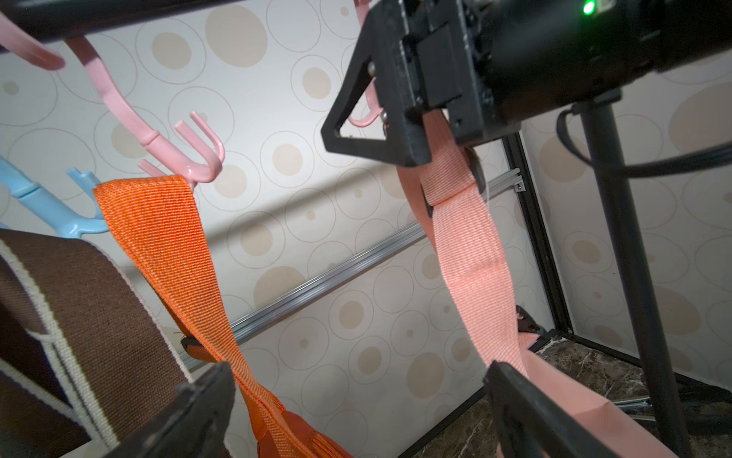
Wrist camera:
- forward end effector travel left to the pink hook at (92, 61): 3.9 in
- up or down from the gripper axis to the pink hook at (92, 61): Up
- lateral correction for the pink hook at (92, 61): Left
